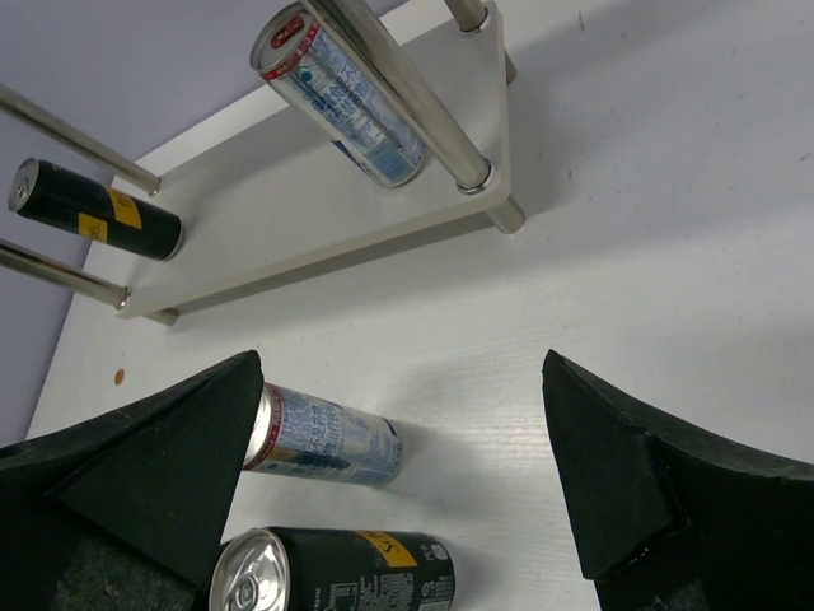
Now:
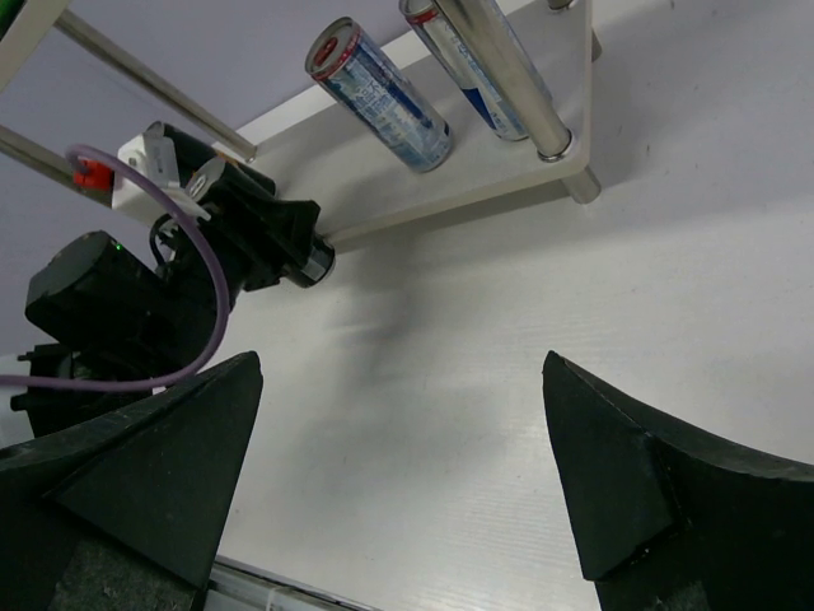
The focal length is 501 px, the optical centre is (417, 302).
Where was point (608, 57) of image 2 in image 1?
[523, 80]
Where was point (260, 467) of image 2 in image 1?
hidden
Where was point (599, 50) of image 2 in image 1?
[514, 72]
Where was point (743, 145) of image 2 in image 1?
[662, 170]
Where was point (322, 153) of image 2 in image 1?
[231, 185]
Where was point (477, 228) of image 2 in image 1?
[401, 262]
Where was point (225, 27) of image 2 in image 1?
[118, 48]
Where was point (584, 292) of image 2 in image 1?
[515, 328]
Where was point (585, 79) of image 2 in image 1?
[501, 105]
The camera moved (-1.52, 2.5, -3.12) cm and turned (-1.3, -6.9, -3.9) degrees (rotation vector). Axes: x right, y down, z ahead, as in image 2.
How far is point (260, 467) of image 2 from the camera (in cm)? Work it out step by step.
Match in image 1: hidden, so can't triangulate
Estimated depth ≈ 54.1 cm
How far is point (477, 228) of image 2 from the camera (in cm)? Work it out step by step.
Match in image 1: (401, 262)
Lens distortion: small
With the camera's turn undone = (401, 262) rotated by (1.3, 6.9, 3.9) degrees = (465, 251)
Parallax in y = 251 − 228 = 23 px
Pixels from centre = 251 − 302 = -51 px
Depth = (focal length × move down − pixels from centre × move ahead) / parallax = (501 × 2.5 − (-51) × (-3.12)) / 23 = (1252.5 − 159.12) / 23 = 1093.38 / 23 = 47.5 cm
